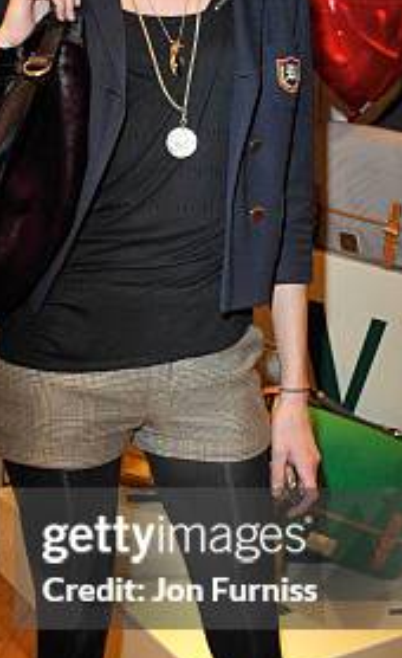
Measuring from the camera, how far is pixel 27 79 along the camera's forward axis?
1.36 metres

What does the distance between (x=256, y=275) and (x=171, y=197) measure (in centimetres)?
16

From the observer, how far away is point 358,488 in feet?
8.12

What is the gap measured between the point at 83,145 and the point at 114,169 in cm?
8

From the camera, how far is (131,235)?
5.08 ft

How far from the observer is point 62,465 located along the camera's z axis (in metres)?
1.58

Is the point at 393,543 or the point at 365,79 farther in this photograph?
the point at 365,79

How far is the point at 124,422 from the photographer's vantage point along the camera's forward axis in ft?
5.30

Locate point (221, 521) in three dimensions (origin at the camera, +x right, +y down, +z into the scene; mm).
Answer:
(26, 252, 1672)

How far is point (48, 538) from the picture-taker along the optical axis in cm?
161

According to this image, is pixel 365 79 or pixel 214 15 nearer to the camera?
pixel 214 15

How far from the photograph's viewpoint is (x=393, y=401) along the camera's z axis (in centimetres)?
278

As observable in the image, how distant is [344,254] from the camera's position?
291cm

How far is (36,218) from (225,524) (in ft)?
1.64

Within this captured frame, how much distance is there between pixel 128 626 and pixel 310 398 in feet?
1.88

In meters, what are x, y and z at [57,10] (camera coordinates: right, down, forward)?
(-0.15, -0.34, 1.35)

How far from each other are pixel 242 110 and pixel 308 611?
4.09 feet

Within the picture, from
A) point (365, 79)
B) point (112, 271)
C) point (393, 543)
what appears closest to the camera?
point (112, 271)

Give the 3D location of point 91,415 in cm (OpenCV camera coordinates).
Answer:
(-14, 11, 158)

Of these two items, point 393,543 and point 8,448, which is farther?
point 393,543

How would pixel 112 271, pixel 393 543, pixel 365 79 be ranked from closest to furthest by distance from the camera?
pixel 112 271 < pixel 393 543 < pixel 365 79

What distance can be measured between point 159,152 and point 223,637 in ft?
2.22

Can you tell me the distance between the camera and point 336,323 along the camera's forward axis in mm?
2898
